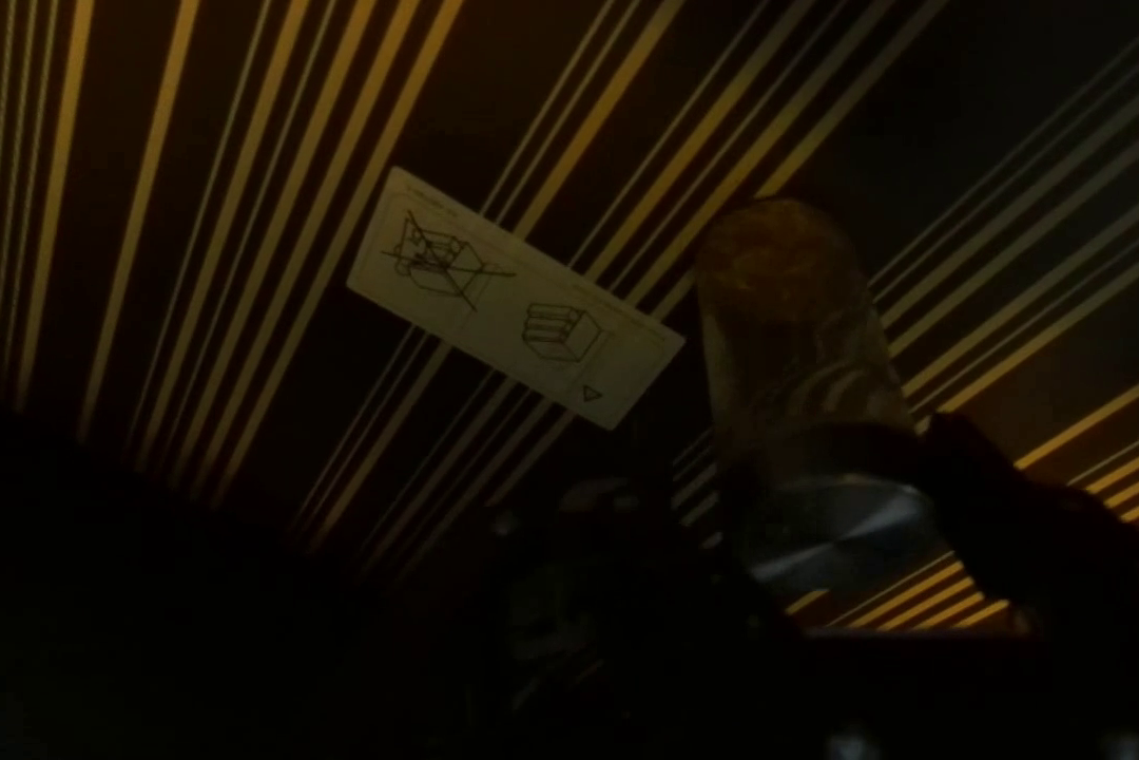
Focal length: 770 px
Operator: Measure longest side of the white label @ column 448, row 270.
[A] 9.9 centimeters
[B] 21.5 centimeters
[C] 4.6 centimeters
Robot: [A]
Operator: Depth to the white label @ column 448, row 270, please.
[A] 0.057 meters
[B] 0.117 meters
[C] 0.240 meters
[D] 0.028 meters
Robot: [C]
